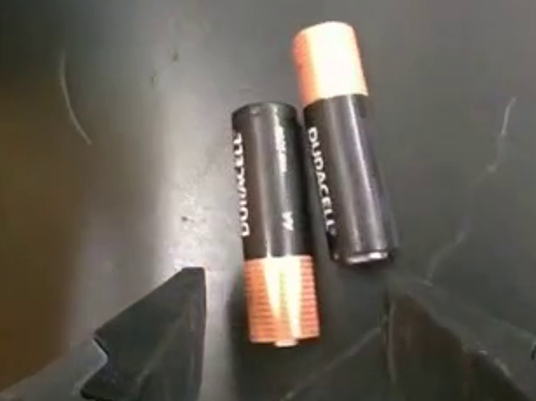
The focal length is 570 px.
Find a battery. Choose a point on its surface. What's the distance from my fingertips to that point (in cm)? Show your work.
Where the fingertips would meet: at (295, 299), depth ~ 11.0 cm
Battery: at (281, 300), depth ~ 11.0 cm
Ahead = object depth - fingertip depth = 11.0 - 11.0 = 0.0 cm
Right of the fingertips ~ -0.2 cm
Down from the fingertips ~ 0.0 cm
Straight-line distance = sqrt(ahead**2 + right**2 + down**2) = sqrt(0.0**2 + (-0.2)**2 + 0.0**2) = 0.2 cm
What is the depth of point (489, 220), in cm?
12.2
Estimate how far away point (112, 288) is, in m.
0.14
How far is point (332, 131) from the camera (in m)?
0.11
